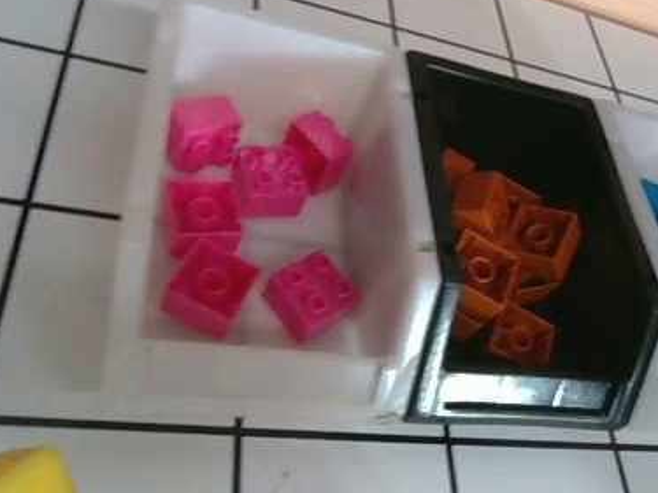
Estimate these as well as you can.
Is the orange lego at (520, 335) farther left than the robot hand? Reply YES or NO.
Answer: NO
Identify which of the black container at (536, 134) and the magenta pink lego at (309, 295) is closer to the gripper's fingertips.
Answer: The magenta pink lego
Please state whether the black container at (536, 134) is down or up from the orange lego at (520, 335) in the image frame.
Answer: Up
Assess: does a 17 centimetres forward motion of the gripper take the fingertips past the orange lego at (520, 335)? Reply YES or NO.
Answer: NO
